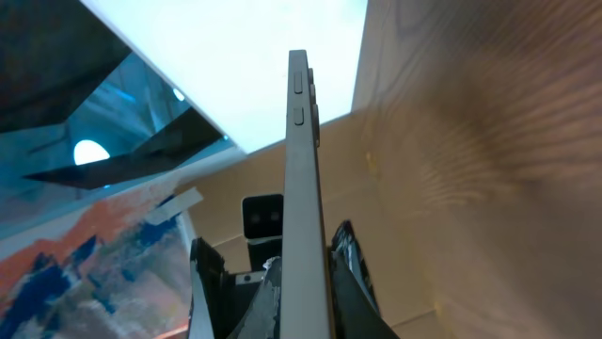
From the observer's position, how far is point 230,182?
3.002ft

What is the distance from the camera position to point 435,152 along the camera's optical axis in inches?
18.24

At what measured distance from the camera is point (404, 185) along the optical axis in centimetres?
68.5

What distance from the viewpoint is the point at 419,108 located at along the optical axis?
463 mm

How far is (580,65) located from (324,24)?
38.2 centimetres

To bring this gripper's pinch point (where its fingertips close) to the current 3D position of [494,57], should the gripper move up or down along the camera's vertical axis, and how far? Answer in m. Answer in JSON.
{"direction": "up", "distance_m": 0.134}

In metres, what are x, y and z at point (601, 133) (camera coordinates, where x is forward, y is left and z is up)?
(0.206, -0.207, 0.024)

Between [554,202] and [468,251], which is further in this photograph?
[468,251]

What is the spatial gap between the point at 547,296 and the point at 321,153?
2.100 feet

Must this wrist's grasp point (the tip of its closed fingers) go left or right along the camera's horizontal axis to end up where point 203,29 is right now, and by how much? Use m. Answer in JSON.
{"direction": "left", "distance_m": 0.139}

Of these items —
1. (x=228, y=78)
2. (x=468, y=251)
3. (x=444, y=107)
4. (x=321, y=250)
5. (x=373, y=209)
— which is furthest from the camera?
(x=373, y=209)

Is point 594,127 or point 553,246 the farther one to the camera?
point 553,246

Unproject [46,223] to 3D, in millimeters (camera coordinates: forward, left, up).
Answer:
(932, 777, -171)

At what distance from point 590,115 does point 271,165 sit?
2.496ft

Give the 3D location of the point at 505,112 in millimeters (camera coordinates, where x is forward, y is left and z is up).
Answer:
(286, -196, 52)

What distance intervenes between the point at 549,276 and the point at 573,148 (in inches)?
6.44

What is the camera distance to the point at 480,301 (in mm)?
519

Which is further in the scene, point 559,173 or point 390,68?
point 390,68

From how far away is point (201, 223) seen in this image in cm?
89.6

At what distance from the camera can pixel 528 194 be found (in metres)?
0.30

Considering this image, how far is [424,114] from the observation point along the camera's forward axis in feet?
1.47

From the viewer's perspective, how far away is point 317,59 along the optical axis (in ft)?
2.00

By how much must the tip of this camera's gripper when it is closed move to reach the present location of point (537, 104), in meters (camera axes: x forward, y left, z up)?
(0.152, -0.195, 0.087)

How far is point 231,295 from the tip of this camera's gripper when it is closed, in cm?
16.9

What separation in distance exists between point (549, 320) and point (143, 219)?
3.085 feet

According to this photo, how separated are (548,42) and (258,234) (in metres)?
0.27

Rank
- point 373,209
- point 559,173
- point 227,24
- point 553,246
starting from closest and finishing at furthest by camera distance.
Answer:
point 559,173
point 553,246
point 227,24
point 373,209
